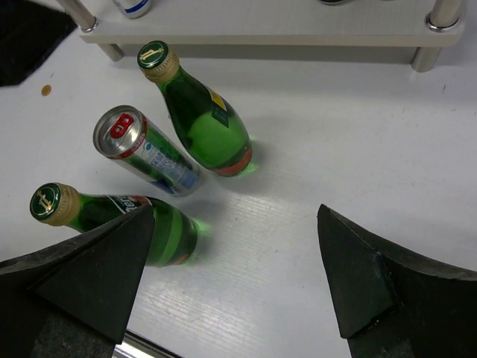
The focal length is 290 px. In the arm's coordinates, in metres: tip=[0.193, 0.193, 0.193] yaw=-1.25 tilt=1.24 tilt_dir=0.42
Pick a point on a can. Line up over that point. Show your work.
Can: at (145, 153)
Spot straight below the gripper: (289, 251)
Offset right in the image ≈ -0.110 m
Offset up in the image ≈ 0.079 m
Image right, in the arm's axes = (cos(yaw), sin(yaw)) = (cos(-1.25), sin(-1.25)) = (0.315, -0.949)
Image up, in the arm's axes = (-sin(yaw), cos(yaw)) = (0.949, 0.315)
Move = offset right × image right + offset up × image up = -0.110 × (0.315, -0.949) + 0.079 × (0.949, 0.315) = (0.040, 0.129) m
Goal = tip + move = (0.193, 0.193) + (0.040, 0.129) = (0.233, 0.322) m
Length of the move = √(0.040² + 0.129²) = 0.135 m
Lined up before moving (within 0.02 m)? 0.135 ≥ 0.02, so no
